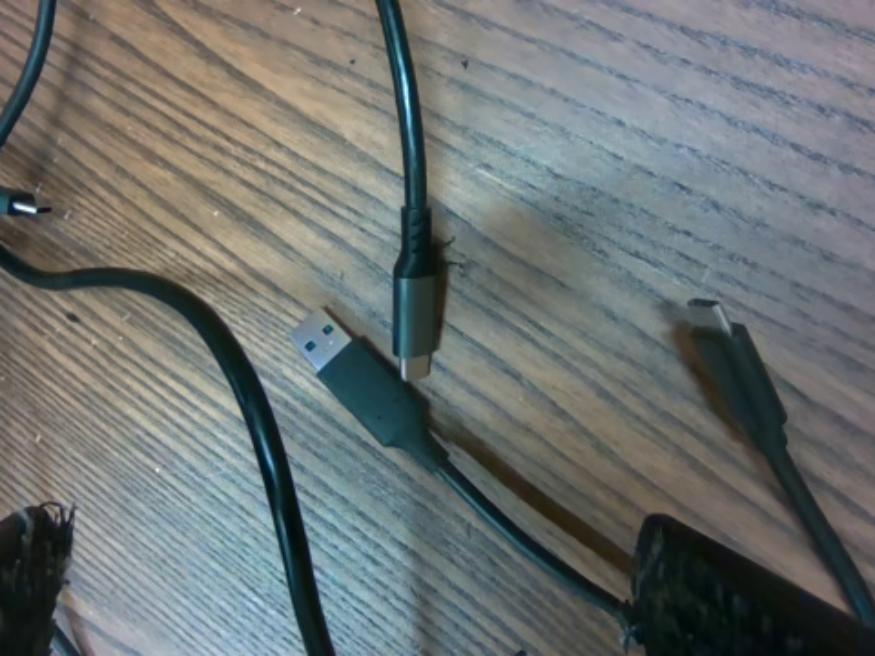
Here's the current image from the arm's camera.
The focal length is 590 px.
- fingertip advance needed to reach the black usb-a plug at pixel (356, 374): 5.7 cm.
